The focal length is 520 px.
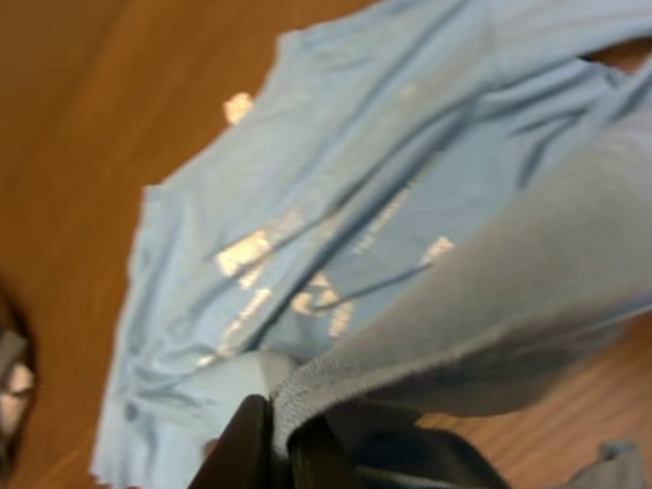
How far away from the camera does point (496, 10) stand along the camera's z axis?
1.212ft

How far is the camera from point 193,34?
529 millimetres

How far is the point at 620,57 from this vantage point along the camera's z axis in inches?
13.04

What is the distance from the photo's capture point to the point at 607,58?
1.094 feet

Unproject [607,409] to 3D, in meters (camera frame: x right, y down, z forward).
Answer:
(0.167, 0.098, 0.328)

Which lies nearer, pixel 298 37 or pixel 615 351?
pixel 615 351

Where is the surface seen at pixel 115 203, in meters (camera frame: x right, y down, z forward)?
(-0.242, -0.047, 0.579)

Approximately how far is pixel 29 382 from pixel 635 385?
634 mm

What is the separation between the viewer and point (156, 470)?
516mm

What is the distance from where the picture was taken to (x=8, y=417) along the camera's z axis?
616 mm

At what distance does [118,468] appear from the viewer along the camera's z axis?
54.7cm

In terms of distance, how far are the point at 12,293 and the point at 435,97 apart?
0.620 meters

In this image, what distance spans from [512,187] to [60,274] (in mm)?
535

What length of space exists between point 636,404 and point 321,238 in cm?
23.5

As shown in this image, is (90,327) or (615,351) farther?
(90,327)

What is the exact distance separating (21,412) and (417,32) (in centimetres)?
63.6

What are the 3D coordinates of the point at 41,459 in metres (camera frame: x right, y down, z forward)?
(-0.357, 0.269, 0.625)

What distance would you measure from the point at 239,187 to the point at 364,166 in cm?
13.4

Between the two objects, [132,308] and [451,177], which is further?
[132,308]

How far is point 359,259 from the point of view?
1.361 ft

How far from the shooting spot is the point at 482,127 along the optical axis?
374 millimetres

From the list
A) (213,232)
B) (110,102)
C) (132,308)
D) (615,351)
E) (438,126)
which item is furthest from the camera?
(110,102)

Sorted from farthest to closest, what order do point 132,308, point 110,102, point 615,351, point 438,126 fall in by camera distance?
point 110,102, point 132,308, point 438,126, point 615,351
